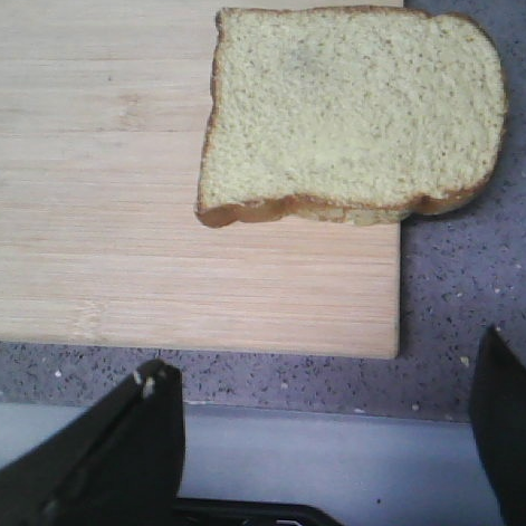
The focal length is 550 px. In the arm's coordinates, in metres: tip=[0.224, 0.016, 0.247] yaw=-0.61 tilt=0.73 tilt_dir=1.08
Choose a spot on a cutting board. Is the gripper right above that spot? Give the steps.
Cutting board: at (86, 102)
Going straight down, the gripper lands at: (358, 426)
Gap right in the image ≈ -0.139 m
Gap up in the image ≈ 0.169 m
Image right, in the arm's axes = (cos(yaw), sin(yaw)) = (cos(-0.61), sin(-0.61)) = (0.820, -0.573)
Image up, in the arm's axes = (-sin(yaw), cos(yaw)) = (0.573, 0.820)
Move = gap right × image right + gap up × image up = -0.139 × (0.820, -0.573) + 0.169 × (0.573, 0.820) = (-0.017, 0.218) m
New position = tip + move = (0.224, 0.016) + (-0.017, 0.218) = (0.207, 0.234) m
Distance to move = √((-0.017)² + 0.218²) = 0.219 m
Lined up (within 0.02 m)? 0.219 ≥ 0.02, so no
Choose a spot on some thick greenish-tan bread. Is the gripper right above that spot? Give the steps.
Thick greenish-tan bread: at (359, 115)
Going straight down, the gripper lands at: (358, 426)
Gap right in the image ≈ 0.008 m
Gap up in the image ≈ 0.137 m
Image right, in the arm's axes = (cos(yaw), sin(yaw)) = (cos(-0.61), sin(-0.61)) = (0.820, -0.573)
Image up, in the arm's axes = (-sin(yaw), cos(yaw)) = (0.573, 0.820)
Move = gap right × image right + gap up × image up = 0.008 × (0.820, -0.573) + 0.137 × (0.573, 0.820) = (0.085, 0.108) m
New position = tip + move = (0.224, 0.016) + (0.085, 0.108) = (0.309, 0.124) m
Distance to move = √(0.085² + 0.108²) = 0.137 m
Lined up (within 0.02 m)? 0.137 ≥ 0.02, so no
